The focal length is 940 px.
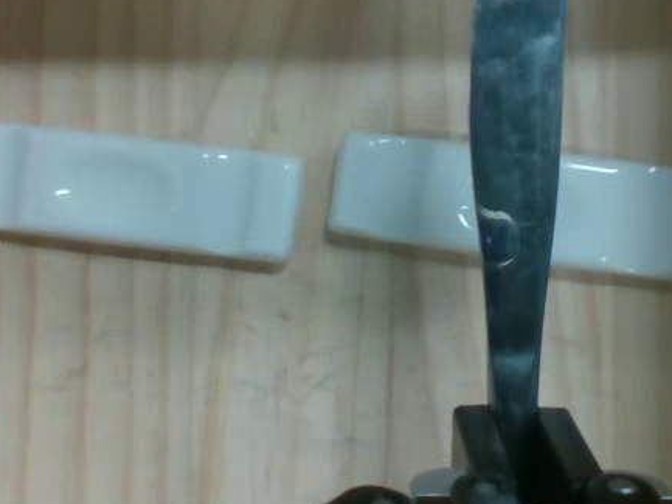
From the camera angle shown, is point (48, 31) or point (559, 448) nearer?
point (559, 448)

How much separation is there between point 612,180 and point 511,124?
0.432 feet

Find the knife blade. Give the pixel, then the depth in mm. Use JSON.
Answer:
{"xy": [519, 182], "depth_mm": 168}

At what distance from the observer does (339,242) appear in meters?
0.298

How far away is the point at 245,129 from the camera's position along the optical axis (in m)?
0.304

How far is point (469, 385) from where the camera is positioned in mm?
291

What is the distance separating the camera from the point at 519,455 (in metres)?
0.172

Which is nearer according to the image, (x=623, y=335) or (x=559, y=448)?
(x=559, y=448)

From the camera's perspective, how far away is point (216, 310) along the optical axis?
301 mm

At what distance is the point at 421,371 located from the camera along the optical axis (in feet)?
0.961

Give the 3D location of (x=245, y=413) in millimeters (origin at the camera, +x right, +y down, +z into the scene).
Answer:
(-29, 51, 297)

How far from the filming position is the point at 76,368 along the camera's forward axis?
0.304m

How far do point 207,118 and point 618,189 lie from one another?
0.131 metres

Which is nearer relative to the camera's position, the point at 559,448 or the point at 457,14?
the point at 559,448

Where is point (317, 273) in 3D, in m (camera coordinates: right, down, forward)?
(-0.006, 0.007, 0.299)

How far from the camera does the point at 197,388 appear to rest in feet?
0.983

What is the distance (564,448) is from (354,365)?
0.474ft
